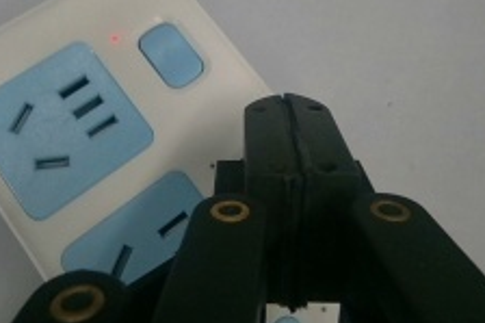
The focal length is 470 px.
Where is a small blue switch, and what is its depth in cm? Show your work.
Pixel: (172, 55)
Edges: (152, 30), (192, 82)
Apparent size = √((192 - 152)² + (82 - 30)²) = 66 px
Actual size ≈ 1.8 cm
Distance = focal length · actual size / apparent size = 470 · 1.8 / 66 = 12.8 cm
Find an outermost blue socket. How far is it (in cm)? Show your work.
Pixel: (59, 126)
Edges: (22, 72), (97, 184)
Apparent size = √((97 - 22)² + (184 - 72)²) = 135 px
Actual size ≈ 3.4 cm
Distance = focal length · actual size / apparent size = 470 · 3.4 / 135 = 11.8 cm
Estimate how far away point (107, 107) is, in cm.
11.8
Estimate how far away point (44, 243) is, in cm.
10.6
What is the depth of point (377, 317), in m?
0.063
